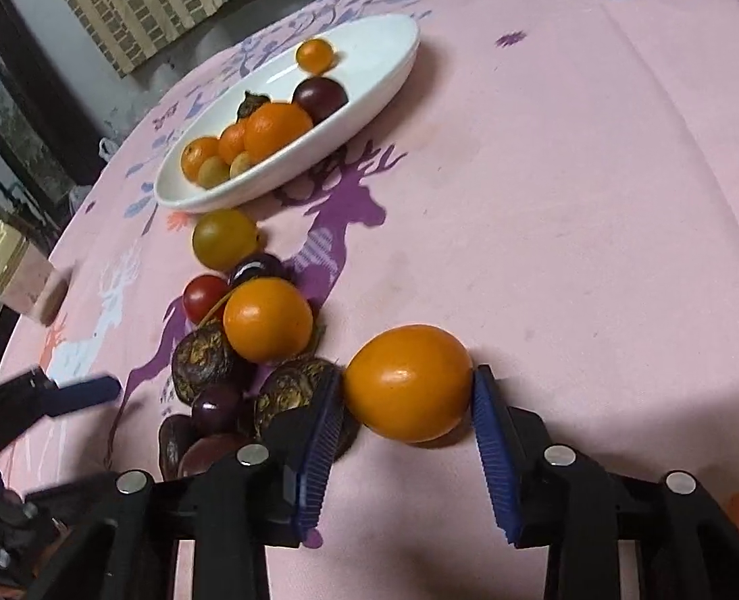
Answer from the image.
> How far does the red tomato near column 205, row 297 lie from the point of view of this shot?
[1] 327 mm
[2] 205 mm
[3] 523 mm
2
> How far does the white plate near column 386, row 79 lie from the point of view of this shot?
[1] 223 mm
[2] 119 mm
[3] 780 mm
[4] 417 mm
1
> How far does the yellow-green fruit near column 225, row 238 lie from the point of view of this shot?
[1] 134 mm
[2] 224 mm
2
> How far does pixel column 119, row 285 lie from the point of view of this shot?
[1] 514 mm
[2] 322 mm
2
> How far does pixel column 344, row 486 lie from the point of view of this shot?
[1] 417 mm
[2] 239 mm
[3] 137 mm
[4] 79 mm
3
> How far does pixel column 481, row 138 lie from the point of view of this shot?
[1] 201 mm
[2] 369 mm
1
